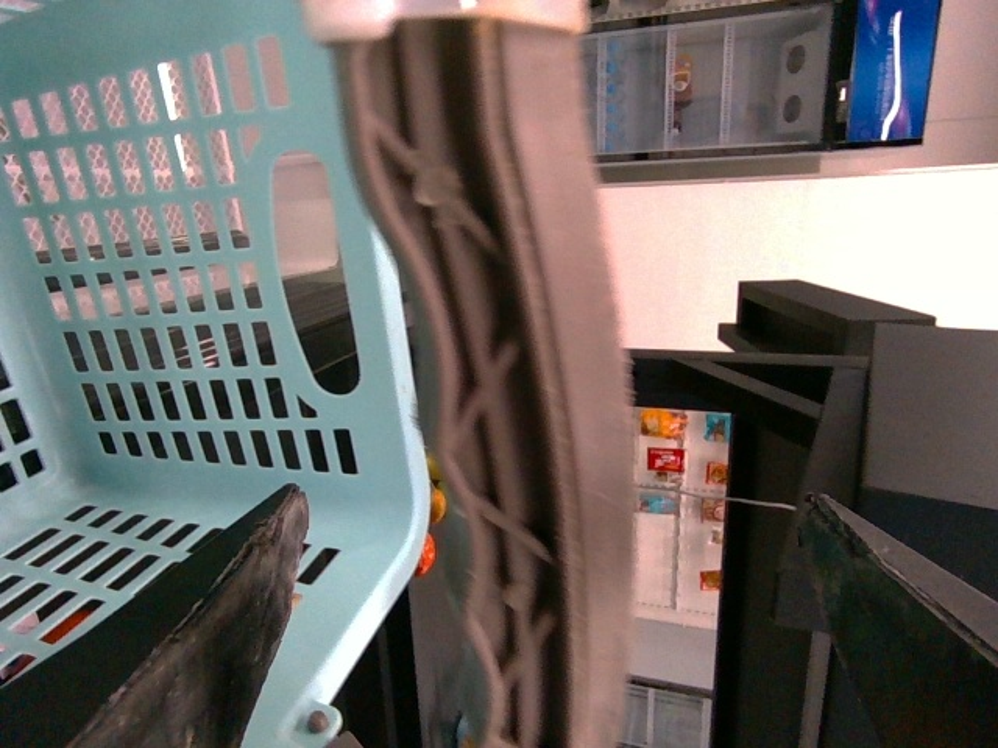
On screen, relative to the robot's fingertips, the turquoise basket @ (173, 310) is higher.
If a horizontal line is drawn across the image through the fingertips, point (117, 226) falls above it.
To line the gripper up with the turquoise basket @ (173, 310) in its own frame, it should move 16.2 centimetres left and 4.8 centimetres down.
